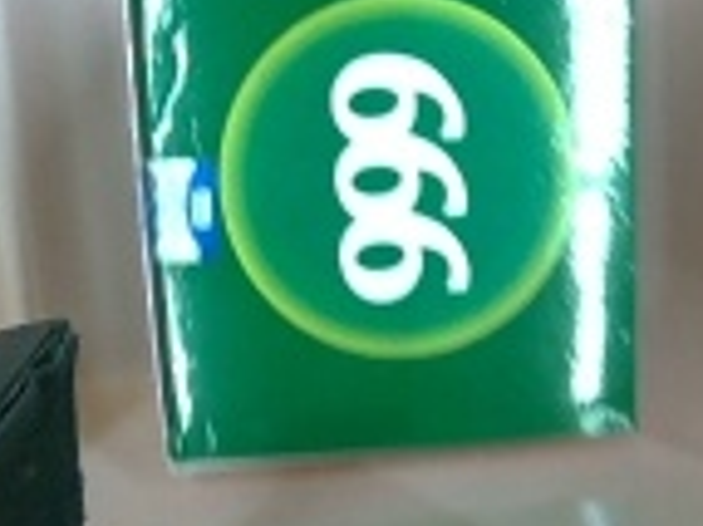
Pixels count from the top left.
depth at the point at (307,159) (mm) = 158
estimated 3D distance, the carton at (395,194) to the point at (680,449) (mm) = 132
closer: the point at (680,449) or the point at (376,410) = point at (376,410)
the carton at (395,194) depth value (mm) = 159
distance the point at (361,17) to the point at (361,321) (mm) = 45
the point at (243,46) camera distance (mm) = 155
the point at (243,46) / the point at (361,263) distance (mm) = 36
